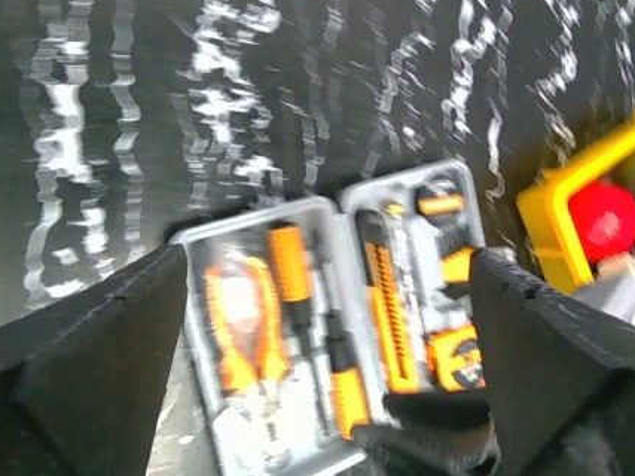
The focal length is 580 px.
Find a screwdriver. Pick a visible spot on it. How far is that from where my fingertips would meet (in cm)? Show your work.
Where the fingertips would meet: pixel (324, 260), depth ≈ 14.9 cm
Screwdriver: pixel (289, 253), depth ≈ 40.7 cm
Ahead = object depth - fingertip depth = 40.7 - 14.9 = 25.8 cm
Right of the fingertips ≈ -2.8 cm
Down from the fingertips ≈ 2.8 cm
Total distance = sqrt(ahead^2 + right^2 + down^2) = sqrt(25.8^2 + (-2.8)^2 + 2.8^2) = 26.1 cm
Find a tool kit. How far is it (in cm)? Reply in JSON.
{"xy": [324, 305], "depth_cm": 42.6}
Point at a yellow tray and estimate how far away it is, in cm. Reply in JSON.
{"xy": [543, 203], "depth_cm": 50.4}
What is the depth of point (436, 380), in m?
0.471
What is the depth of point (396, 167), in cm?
47.8
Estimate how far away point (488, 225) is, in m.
0.522
